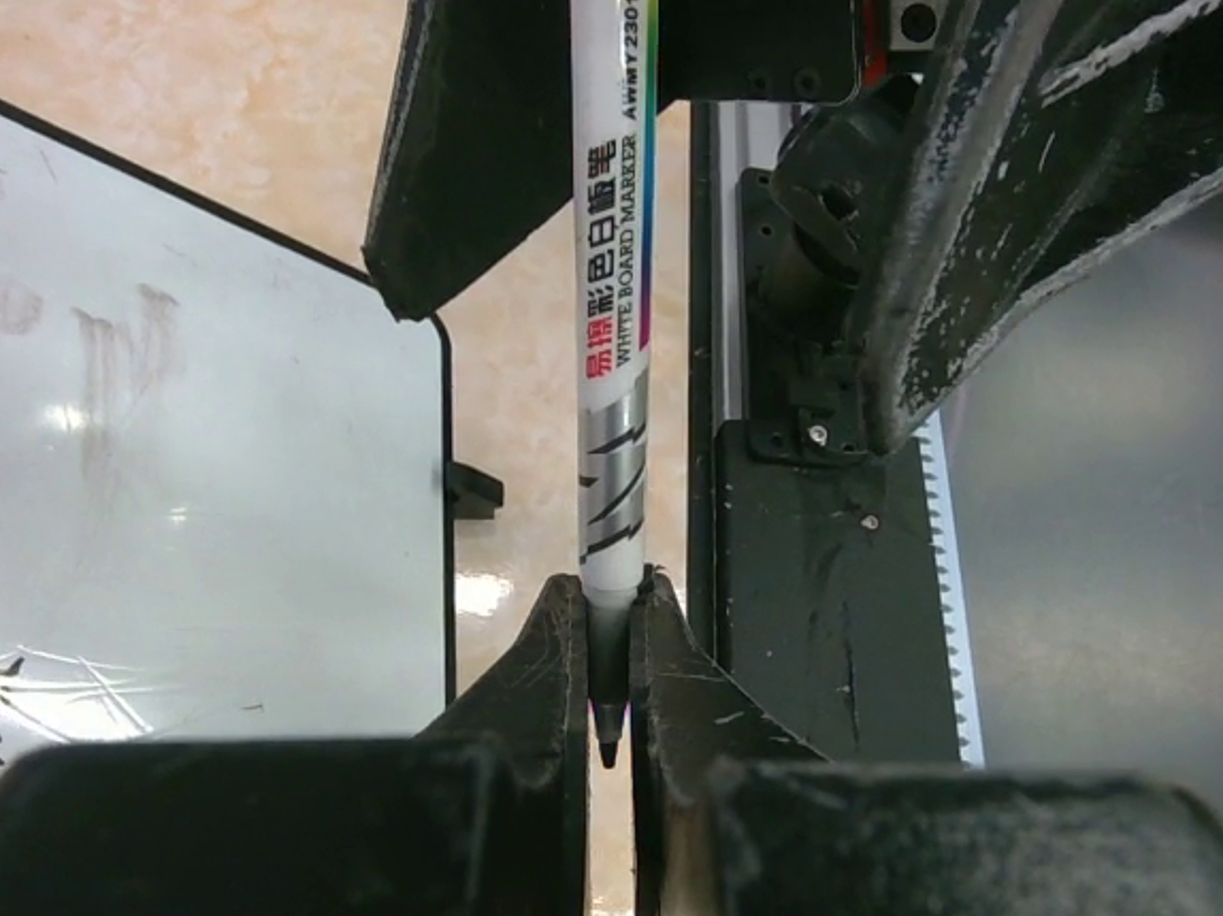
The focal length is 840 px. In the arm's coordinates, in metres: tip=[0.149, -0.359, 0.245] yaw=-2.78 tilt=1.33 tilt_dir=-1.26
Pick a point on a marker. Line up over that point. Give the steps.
Marker: at (614, 45)
Where the gripper would land: (614, 596)
Error right in the picture: about -0.015 m
Error up in the picture: about 0.041 m
Picture right, in the arm's axes = (cos(yaw), sin(yaw)) = (cos(-2.78), sin(-2.78)) = (-0.935, -0.354)
Picture up, in the arm's axes = (-sin(yaw), cos(yaw)) = (0.354, -0.935)
Move = error right * picture right + error up * picture up = -0.015 * (-0.935, -0.354) + 0.041 * (0.354, -0.935) = (0.029, -0.033) m
New position = tip + move = (0.149, -0.359) + (0.029, -0.033) = (0.178, -0.392) m
Length of the move = sqrt(0.029^2 + (-0.033)^2) = 0.044 m
Lined up before moving (within 0.02 m)? 0.044 >= 0.02, so no
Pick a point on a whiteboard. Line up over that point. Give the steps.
Whiteboard: at (184, 529)
Where the gripper would land: (614, 596)
Error right in the picture: about -0.118 m
Error up in the picture: about 0.058 m
Picture right, in the arm's axes = (cos(yaw), sin(yaw)) = (cos(-2.78), sin(-2.78)) = (-0.935, -0.354)
Picture up, in the arm's axes = (-sin(yaw), cos(yaw)) = (0.354, -0.935)
Move = error right * picture right + error up * picture up = -0.118 * (-0.935, -0.354) + 0.058 * (0.354, -0.935) = (0.131, -0.012) m
New position = tip + move = (0.149, -0.359) + (0.131, -0.012) = (0.280, -0.371) m
Length of the move = sqrt(0.131^2 + (-0.012)^2) = 0.132 m
Lined up before moving (within 0.02 m)? 0.132 >= 0.02, so no
